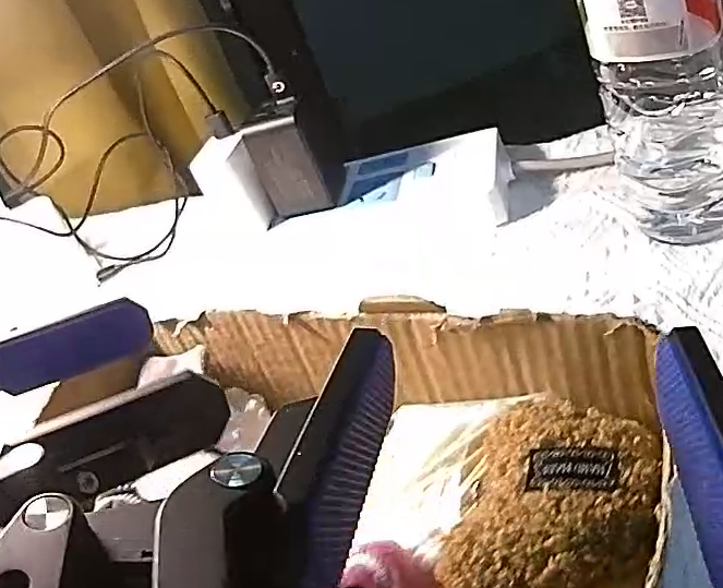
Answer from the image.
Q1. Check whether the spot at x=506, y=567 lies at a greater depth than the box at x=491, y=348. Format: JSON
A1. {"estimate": false}

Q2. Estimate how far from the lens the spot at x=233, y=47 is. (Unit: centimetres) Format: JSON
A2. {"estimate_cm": 64.8}

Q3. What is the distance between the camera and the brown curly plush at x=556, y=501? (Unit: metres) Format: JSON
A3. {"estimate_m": 0.162}

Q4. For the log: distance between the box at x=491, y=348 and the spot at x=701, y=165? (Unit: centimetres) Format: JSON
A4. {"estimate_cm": 14.1}

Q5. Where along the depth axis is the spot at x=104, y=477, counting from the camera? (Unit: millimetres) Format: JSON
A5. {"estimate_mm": 135}

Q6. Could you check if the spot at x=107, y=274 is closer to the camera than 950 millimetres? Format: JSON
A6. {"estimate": true}

